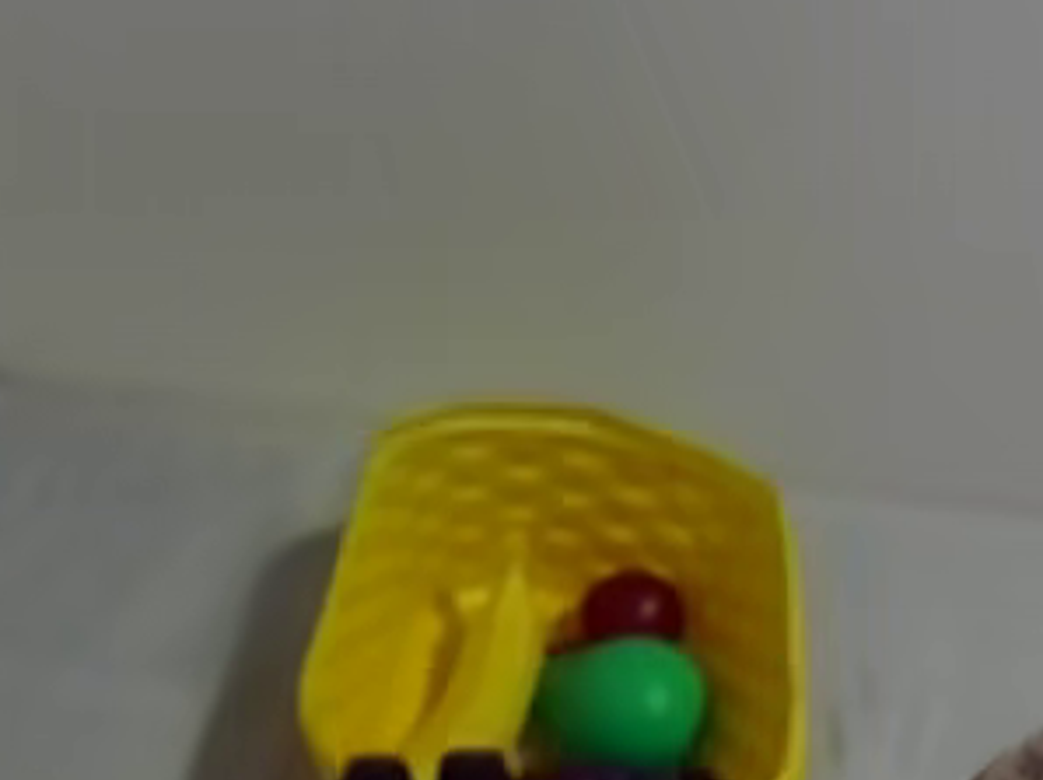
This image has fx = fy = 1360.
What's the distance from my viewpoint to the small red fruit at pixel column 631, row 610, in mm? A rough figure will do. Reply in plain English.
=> Depth: 632 mm.
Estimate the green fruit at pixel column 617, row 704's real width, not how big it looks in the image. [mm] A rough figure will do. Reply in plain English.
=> About 76 mm across.
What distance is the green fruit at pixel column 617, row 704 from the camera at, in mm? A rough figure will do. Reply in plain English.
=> It's 573 mm away.
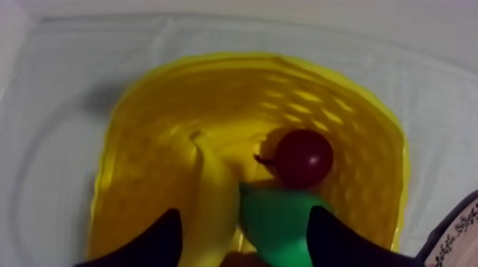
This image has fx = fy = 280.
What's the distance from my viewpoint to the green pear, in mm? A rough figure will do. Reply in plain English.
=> Depth: 207 mm.
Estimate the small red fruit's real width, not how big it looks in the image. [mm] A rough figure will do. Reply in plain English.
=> About 53 mm across.
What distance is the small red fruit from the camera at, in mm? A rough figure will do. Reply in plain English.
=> It's 229 mm away.
